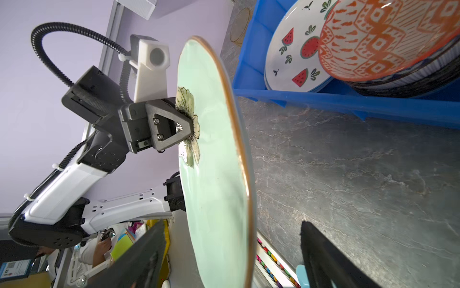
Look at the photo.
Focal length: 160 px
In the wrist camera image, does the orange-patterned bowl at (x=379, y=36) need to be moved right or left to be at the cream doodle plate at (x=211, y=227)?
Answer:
Left
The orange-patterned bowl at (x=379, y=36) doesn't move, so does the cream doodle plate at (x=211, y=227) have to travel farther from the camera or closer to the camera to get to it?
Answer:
Farther
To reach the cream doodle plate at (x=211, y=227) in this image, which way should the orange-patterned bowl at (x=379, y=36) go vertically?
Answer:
Down
